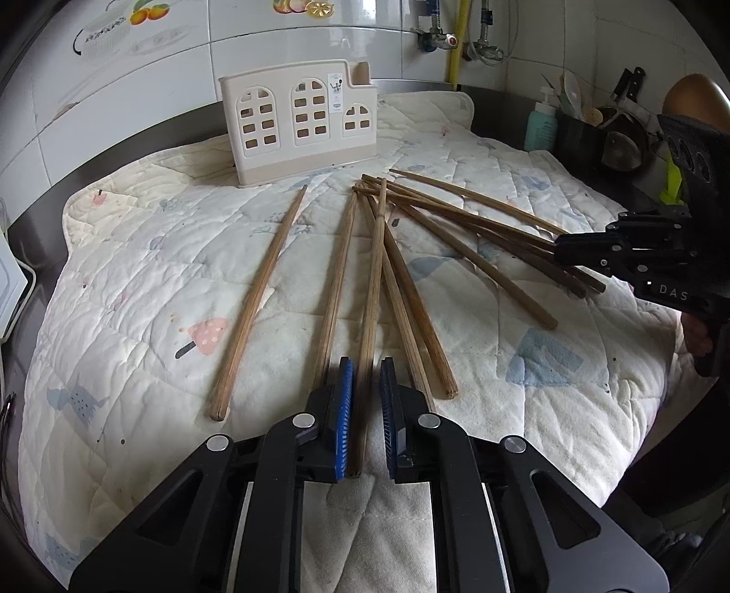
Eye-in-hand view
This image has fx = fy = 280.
Between the teal bottle at (540, 126) and the cream utensil holder at (299, 121), the one that lies farther from the camera is the teal bottle.
The camera sees the quilted white cloth at (137, 283) at a depth of eighteen centimetres.
The distance between the camera and the spot at (367, 268) comes out to eighteen centimetres.
A straight line from the quilted white cloth at (137, 283) to the cream utensil holder at (299, 121) would be twenty-four centimetres long.
